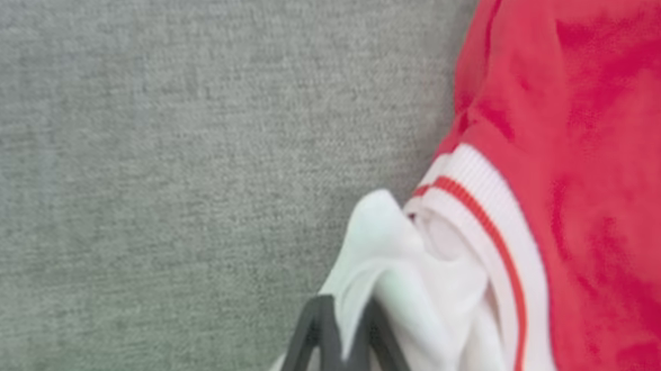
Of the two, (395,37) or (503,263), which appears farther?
(395,37)

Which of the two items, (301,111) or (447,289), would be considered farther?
(301,111)

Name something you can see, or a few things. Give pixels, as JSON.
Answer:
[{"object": "white sleeve", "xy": [440, 311]}]

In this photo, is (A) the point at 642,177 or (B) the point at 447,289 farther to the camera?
(A) the point at 642,177

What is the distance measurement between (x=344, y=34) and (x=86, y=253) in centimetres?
7.8

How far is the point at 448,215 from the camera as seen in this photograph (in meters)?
0.10

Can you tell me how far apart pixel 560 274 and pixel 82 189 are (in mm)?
104

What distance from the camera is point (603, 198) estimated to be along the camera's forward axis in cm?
12.5

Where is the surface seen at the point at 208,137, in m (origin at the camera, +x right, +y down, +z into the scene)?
(-0.027, -0.010, 0.125)

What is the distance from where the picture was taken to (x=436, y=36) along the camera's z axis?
0.465 ft

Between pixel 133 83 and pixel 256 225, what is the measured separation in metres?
0.04

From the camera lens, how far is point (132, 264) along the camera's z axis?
4.55 inches

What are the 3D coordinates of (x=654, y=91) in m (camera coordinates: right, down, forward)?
(0.080, -0.023, 0.135)

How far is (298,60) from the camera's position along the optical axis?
13.4 centimetres

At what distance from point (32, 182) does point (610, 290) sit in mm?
127

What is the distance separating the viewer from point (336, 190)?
0.13 m

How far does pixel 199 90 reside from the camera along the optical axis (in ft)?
0.42

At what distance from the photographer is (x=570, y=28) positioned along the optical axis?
0.13m
